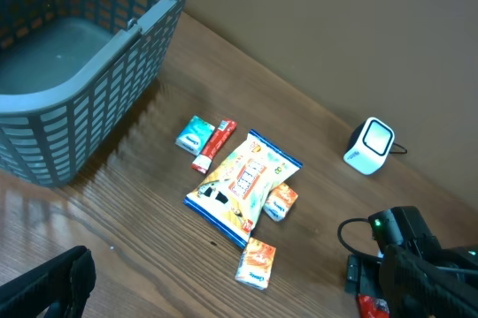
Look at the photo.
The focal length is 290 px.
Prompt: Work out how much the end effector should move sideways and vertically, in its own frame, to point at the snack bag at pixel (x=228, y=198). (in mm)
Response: Move the gripper 16mm left and 229mm down.

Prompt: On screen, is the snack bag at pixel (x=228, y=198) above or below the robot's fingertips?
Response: In the picture, the snack bag at pixel (x=228, y=198) is above the robot's fingertips.

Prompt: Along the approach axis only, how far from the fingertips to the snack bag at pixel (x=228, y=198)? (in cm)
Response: About 38.0cm.

